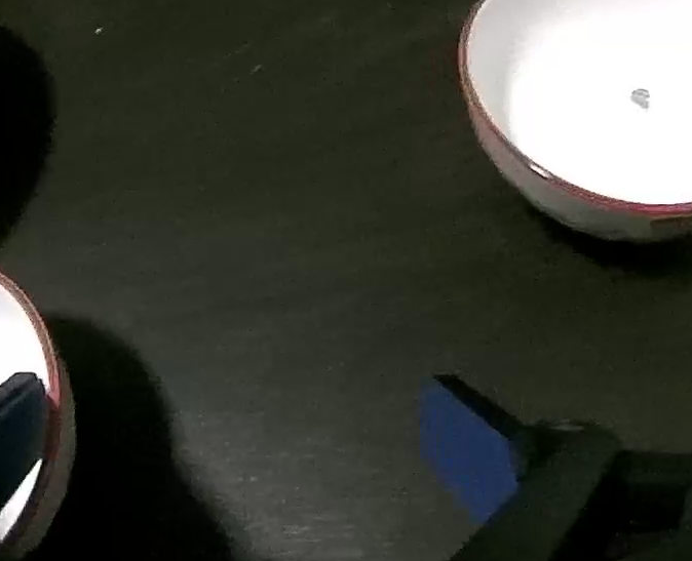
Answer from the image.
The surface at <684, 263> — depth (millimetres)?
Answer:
Looks like 189mm.
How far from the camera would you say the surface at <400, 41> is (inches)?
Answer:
Looks like 9in.
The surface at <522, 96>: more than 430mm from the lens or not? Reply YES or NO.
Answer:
NO
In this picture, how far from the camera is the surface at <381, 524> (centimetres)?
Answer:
Depth: 17cm.
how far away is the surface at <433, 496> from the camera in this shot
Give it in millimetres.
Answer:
Maybe 167mm.
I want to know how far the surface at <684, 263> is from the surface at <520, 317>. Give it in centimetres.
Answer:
About 5cm.
